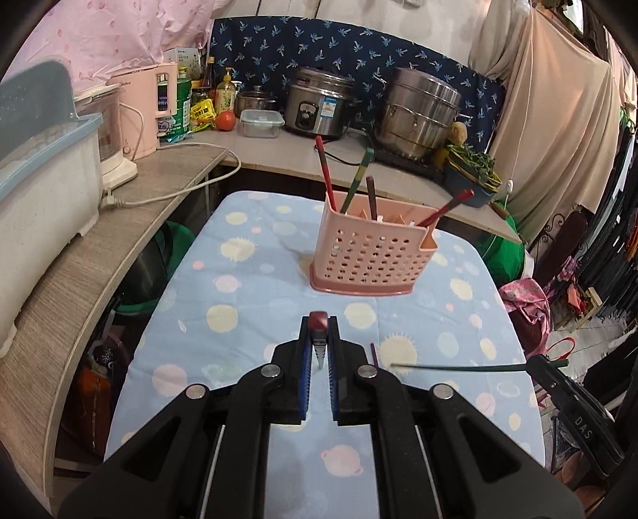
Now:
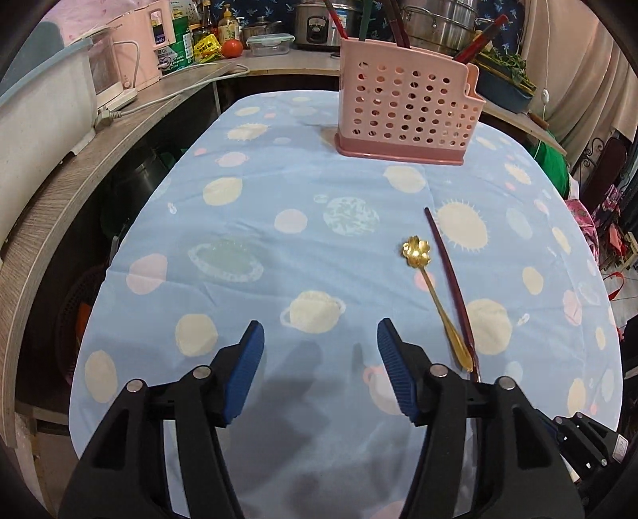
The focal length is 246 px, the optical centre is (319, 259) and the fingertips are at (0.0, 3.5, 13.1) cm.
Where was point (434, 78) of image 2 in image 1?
[395, 240]
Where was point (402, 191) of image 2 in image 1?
[356, 327]
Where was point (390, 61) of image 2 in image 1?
[362, 230]
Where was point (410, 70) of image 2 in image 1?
[377, 236]
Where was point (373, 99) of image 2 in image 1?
[344, 255]
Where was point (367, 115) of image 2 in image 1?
[337, 266]
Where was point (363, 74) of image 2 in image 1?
[339, 238]
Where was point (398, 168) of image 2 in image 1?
[355, 306]
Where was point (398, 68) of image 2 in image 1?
[368, 235]
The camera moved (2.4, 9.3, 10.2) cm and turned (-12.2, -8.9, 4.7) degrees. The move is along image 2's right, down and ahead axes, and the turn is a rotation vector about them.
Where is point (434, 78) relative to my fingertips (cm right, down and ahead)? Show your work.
Match in image 1: (395, 240)
Lens distortion: too large to triangulate
Estimated depth ≈ 18.9 cm
Right of the camera ≈ 12.4 cm
Down from the camera ≈ -19.5 cm
Offset = (right, down, depth) − fingertips = (12.4, -19.5, 18.9) − (0.0, 3.5, 13.1) = (12.4, -23.0, 5.8) cm
Would the fingertips close on that exact spot? no
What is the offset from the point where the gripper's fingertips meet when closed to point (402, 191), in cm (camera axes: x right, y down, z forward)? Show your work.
Match in image 1: (356, 327)
Lens distortion: too large to triangulate
Estimated depth ≈ 24.6 cm
Right of the camera ≈ 9.0 cm
Down from the camera ≈ -7.3 cm
Offset = (right, down, depth) − fingertips = (9.0, -7.3, 24.6) − (0.0, 3.5, 13.1) = (9.0, -10.8, 11.5) cm
Would the fingertips close on that exact spot? no
